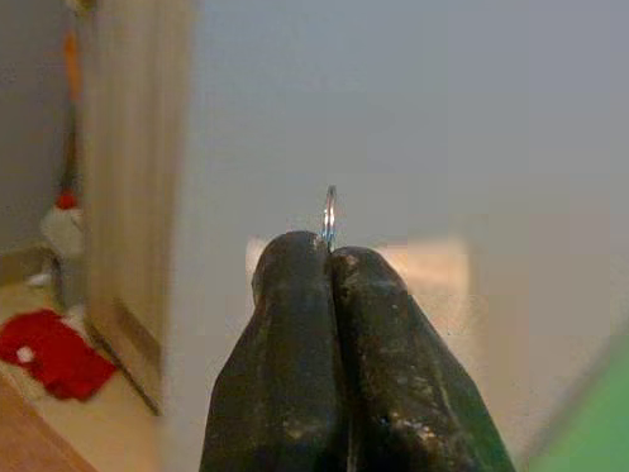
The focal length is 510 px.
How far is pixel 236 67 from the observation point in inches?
13.22

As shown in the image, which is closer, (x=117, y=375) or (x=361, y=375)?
(x=361, y=375)

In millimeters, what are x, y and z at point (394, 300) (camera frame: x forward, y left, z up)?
(72, -11, -9)

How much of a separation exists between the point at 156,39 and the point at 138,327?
477mm

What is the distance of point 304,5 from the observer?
11.21 inches

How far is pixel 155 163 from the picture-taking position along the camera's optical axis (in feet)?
2.42

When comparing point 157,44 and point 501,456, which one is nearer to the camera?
point 501,456

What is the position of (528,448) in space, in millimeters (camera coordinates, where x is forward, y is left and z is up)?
(237, -97, -96)

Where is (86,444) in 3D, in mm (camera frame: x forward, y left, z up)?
(907, 416, -380)

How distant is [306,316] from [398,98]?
0.21 meters

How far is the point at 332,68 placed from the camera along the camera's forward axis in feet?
0.92

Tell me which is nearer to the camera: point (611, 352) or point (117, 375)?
point (611, 352)

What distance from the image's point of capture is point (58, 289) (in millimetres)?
1105

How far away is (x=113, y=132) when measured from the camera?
2.634 ft

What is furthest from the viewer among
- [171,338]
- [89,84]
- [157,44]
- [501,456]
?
[89,84]

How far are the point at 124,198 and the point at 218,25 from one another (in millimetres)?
543

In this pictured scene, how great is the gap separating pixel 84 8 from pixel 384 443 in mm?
876

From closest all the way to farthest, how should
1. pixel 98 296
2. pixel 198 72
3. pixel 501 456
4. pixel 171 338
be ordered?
pixel 501 456, pixel 198 72, pixel 171 338, pixel 98 296

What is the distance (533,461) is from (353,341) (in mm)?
212

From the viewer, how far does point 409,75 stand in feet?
0.81

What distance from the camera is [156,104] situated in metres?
0.70

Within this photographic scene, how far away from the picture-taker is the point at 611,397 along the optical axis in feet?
0.69

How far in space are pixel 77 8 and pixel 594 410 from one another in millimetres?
841
